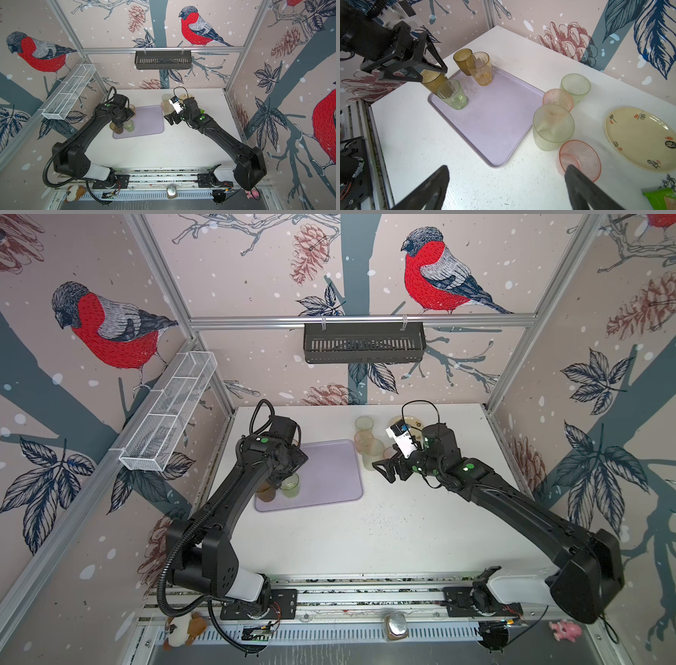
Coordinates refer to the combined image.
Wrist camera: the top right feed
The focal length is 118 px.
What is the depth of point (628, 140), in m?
0.30
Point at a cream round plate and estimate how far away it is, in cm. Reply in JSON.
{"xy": [640, 138], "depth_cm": 30.0}
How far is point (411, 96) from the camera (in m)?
0.48
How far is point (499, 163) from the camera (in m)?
0.31
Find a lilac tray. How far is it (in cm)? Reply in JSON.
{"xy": [499, 118], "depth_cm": 37.9}
